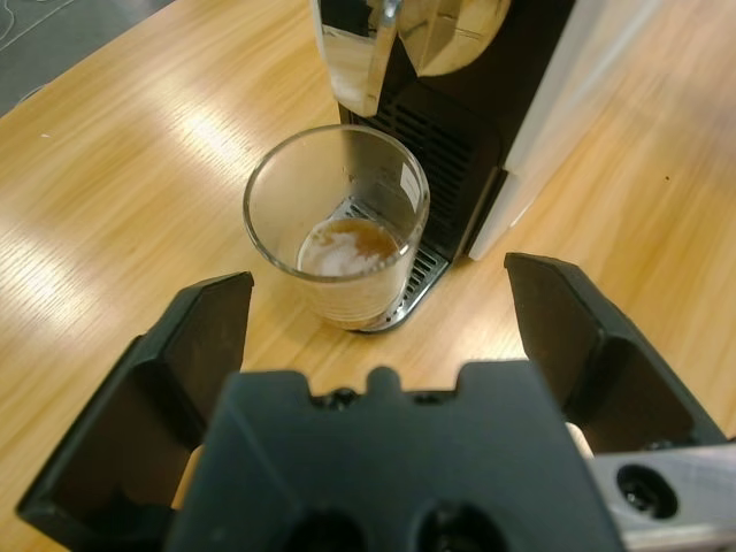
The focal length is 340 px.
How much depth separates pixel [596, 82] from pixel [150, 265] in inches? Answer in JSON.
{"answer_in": 4.2}

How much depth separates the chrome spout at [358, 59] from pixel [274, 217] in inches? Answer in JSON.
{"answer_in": 2.1}

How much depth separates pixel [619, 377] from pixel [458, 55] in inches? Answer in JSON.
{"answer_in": 0.9}

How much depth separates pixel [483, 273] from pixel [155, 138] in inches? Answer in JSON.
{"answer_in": 1.8}

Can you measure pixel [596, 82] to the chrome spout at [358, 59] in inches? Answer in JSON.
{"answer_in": 4.1}

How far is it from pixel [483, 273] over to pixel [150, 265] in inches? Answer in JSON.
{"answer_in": 9.3}

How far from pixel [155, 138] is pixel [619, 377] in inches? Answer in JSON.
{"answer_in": 13.8}

